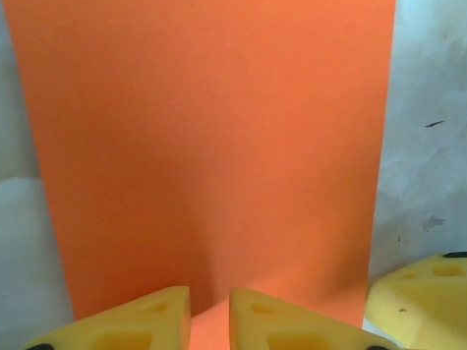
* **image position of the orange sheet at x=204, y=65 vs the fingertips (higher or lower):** higher
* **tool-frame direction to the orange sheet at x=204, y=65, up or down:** up
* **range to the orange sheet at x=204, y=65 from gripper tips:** 5.7 centimetres
